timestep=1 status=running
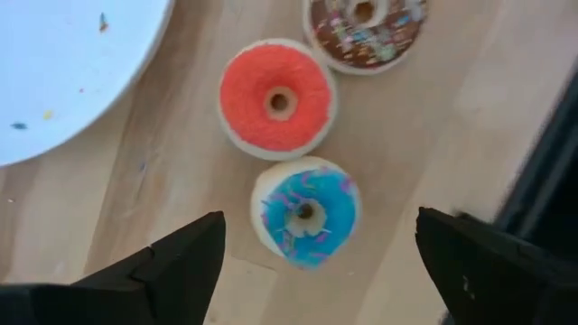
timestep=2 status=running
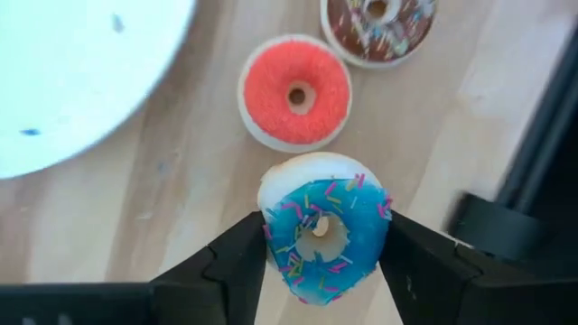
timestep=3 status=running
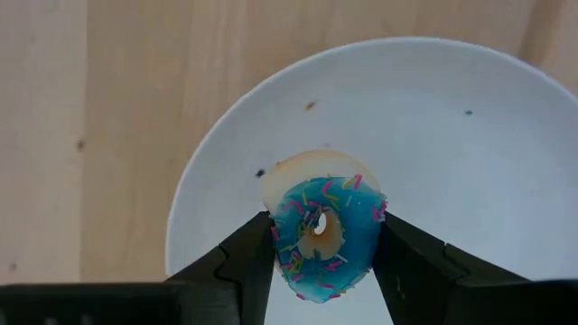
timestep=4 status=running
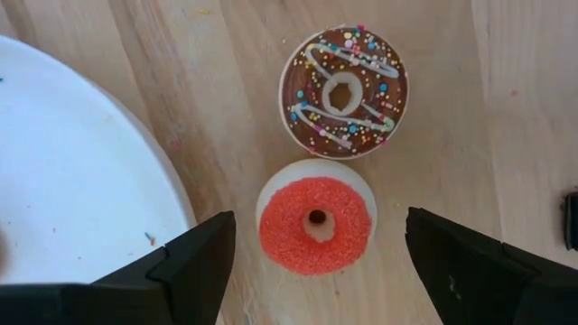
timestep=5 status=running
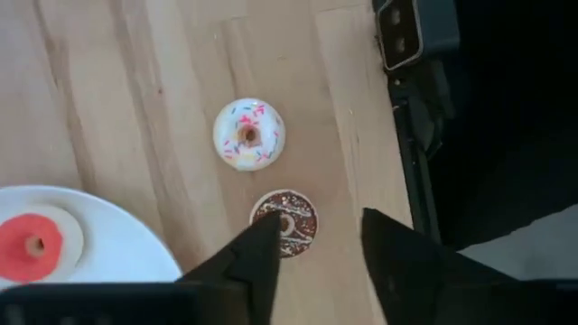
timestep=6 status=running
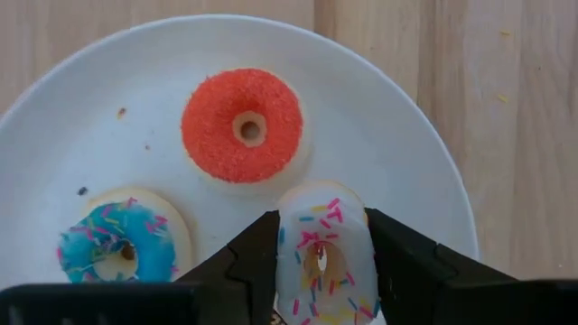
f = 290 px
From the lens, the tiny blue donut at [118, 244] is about 0.11 metres away.
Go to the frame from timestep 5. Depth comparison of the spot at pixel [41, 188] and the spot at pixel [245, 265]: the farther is the spot at pixel [41, 188].
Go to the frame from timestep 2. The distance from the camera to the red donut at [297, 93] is 0.12 metres.
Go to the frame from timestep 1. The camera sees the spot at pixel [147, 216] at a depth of 0.14 metres.
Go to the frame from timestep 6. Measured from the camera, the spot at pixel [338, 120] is 0.12 metres away.
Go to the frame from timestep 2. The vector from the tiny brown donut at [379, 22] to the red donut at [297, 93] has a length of 0.04 metres.
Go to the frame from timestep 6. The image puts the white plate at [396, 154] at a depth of 0.12 metres.
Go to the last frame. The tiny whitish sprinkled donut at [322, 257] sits 0.09 metres from the camera.
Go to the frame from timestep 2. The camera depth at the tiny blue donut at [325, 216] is 0.10 metres.
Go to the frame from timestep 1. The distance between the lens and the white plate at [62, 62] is 0.13 metres.
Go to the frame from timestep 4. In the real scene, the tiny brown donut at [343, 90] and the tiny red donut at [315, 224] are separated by 0.05 metres, point to point.
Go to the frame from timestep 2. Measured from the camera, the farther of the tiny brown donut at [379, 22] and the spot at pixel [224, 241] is the tiny brown donut at [379, 22].
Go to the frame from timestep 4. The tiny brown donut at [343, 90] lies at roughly 0.11 metres from the camera.
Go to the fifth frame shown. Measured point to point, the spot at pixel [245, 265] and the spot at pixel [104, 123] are 0.19 metres apart.
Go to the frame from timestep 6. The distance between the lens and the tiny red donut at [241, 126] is 0.11 metres.
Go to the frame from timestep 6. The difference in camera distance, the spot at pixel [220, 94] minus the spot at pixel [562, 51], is -0.03 metres.
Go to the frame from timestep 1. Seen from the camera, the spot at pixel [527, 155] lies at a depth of 0.14 metres.
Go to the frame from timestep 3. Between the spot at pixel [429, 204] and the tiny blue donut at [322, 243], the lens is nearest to the tiny blue donut at [322, 243].
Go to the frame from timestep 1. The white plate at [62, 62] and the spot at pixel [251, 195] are 0.10 metres apart.
